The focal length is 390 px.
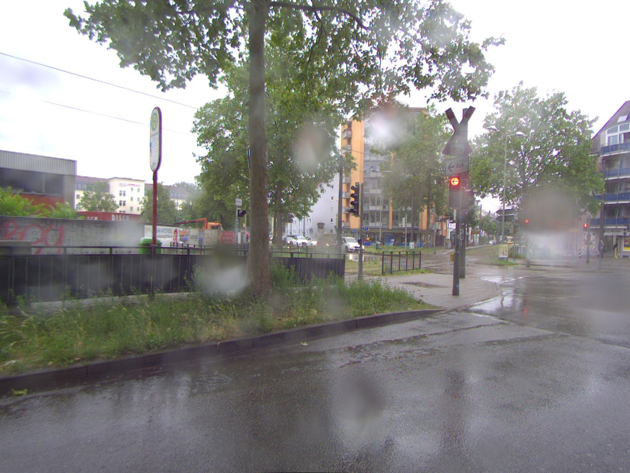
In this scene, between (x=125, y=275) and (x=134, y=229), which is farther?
(x=134, y=229)

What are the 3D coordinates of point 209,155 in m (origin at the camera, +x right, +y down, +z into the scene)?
(-7.35, -5.46, 26.96)

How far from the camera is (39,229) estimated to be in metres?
14.9

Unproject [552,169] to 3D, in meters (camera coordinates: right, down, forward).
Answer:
(21.03, -5.72, 34.90)

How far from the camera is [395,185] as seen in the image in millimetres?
55343

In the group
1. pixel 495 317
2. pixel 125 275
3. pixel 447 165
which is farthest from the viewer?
pixel 447 165

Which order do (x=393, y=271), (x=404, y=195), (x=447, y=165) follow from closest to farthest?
(x=447, y=165) < (x=393, y=271) < (x=404, y=195)

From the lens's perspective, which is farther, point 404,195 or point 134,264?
point 404,195

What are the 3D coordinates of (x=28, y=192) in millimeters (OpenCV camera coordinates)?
(-14401, -2104, 19175)

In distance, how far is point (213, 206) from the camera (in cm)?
5552

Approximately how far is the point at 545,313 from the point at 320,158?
85.9 ft

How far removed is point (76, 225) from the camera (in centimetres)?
1629

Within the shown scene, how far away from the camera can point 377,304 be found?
7.99 metres

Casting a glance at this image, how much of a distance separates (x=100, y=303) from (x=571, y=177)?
1577 inches

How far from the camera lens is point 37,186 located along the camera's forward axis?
75.1 ft

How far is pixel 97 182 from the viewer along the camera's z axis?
179 feet

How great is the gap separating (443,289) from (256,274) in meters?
6.37

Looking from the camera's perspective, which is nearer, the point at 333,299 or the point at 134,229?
the point at 333,299

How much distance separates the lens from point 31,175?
22.6 m

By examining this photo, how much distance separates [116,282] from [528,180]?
4109 cm

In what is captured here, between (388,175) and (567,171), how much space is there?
2290 cm

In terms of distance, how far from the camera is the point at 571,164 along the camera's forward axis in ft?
114

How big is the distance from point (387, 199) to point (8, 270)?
2522 inches
